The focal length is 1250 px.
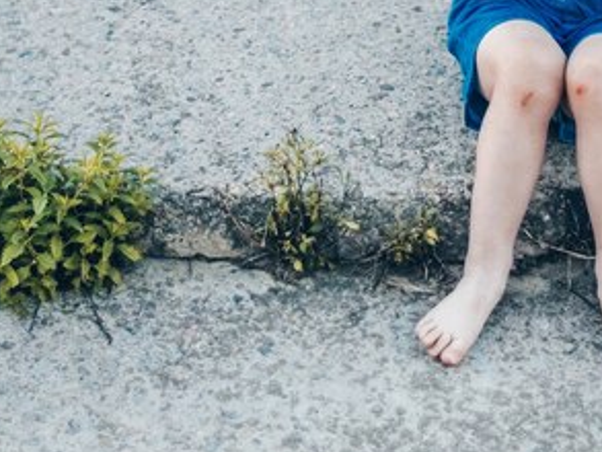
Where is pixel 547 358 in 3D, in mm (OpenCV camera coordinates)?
(476, 256, 2397)

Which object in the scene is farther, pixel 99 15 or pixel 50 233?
pixel 99 15

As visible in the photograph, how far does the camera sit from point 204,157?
264 centimetres

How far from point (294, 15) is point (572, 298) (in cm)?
97

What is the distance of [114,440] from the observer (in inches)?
89.4

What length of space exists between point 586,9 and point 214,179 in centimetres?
85

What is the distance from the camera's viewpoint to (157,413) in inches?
91.3

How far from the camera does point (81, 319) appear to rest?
2506 mm

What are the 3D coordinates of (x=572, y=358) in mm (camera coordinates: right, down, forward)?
(524, 256, 2395)

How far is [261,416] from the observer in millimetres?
2300

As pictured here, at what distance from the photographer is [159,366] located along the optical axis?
2.41 metres

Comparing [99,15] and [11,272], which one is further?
[99,15]

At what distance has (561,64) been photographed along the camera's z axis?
240 cm

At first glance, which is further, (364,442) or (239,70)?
(239,70)

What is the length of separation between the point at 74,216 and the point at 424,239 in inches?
27.6

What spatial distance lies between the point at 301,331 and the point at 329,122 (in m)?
0.50

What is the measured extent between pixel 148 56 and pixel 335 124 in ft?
1.62

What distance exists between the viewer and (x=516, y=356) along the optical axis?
2.40 m

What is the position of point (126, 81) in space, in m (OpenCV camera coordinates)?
(-0.39, -0.33, 2.82)

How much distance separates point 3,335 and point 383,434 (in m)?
0.78

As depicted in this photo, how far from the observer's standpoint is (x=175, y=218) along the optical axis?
2.59 m
